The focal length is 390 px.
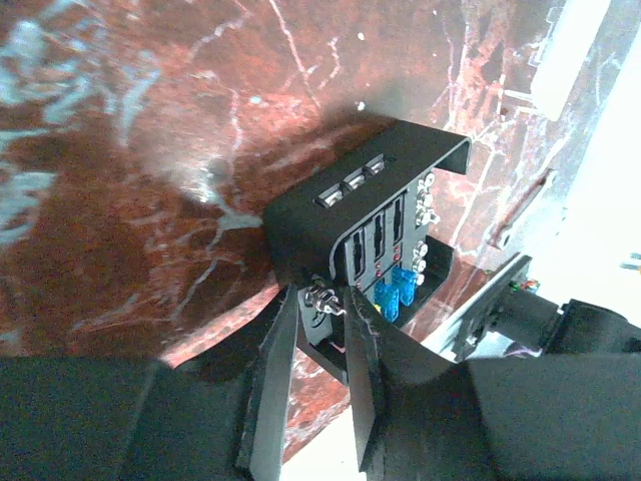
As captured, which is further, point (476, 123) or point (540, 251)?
point (540, 251)

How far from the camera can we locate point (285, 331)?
0.363 ft

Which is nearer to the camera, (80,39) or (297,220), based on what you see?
(80,39)

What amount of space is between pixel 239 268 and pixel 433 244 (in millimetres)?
118

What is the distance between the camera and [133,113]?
9.1 centimetres

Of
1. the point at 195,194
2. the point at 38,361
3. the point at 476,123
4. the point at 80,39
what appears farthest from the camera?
the point at 476,123

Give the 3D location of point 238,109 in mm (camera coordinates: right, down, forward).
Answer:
(-24, -38, 112)

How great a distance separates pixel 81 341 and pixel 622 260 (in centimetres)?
76.3

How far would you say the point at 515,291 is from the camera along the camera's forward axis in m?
0.457

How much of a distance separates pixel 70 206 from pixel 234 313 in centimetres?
7.1

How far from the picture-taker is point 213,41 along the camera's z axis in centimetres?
9.8

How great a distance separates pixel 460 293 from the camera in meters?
0.364

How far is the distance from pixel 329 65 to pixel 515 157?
0.823 feet

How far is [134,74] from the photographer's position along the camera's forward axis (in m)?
0.088

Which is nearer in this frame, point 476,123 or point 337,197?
point 337,197

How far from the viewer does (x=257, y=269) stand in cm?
14.5

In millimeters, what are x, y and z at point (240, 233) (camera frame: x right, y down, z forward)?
(-27, -3, 132)

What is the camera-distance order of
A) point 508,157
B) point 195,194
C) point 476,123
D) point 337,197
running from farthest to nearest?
point 508,157
point 476,123
point 337,197
point 195,194

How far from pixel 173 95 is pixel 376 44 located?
82 mm

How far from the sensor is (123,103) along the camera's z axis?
3.49 inches

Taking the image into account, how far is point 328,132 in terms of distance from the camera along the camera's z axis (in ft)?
0.470

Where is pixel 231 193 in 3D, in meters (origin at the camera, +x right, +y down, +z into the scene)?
(-0.028, -0.015, 0.122)

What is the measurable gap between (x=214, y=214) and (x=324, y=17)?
0.229ft
